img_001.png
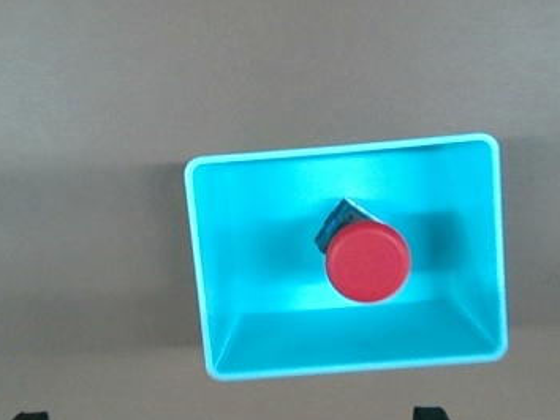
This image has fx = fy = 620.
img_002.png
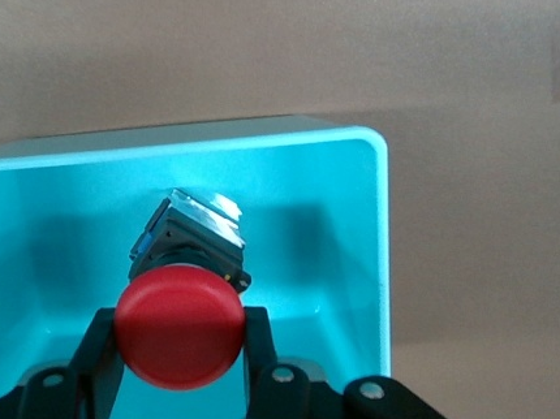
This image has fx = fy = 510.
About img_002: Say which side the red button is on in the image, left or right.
left
